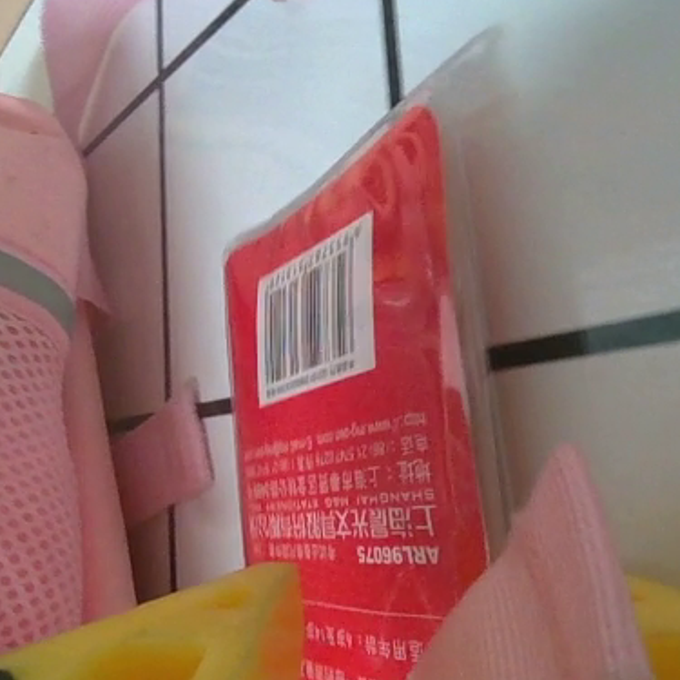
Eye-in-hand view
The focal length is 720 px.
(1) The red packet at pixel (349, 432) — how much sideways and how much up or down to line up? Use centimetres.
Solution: 1.1 centimeters to the left, 0.3 centimeters up
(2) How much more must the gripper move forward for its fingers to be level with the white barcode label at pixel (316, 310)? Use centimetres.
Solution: ~5.2 centimeters
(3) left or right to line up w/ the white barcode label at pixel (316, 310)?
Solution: left
